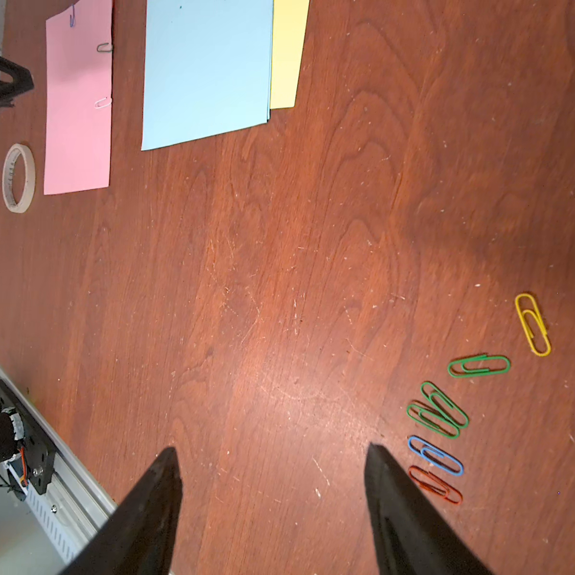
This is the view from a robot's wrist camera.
forward reach from the gripper tips to the yellow sheet at (287, 54) (centimeters):
21
